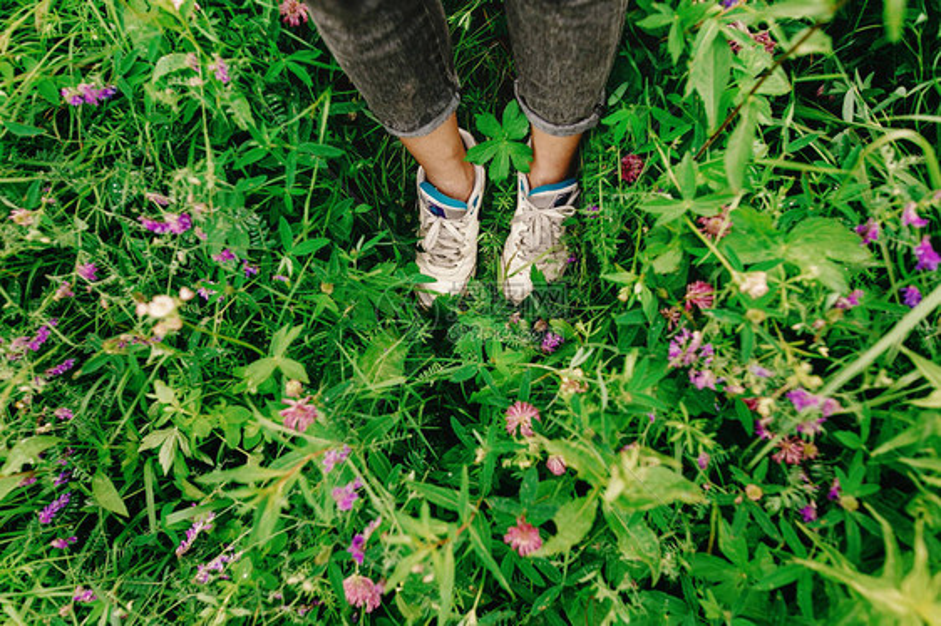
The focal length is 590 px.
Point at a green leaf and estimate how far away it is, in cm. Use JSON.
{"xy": [570, 526], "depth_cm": 54.9}
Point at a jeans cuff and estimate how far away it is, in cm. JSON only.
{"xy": [558, 128], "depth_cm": 69.4}
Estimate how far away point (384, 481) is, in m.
0.650
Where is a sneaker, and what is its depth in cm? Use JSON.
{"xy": [447, 235], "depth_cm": 86.2}
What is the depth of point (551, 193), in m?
0.810
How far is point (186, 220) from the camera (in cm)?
66.2
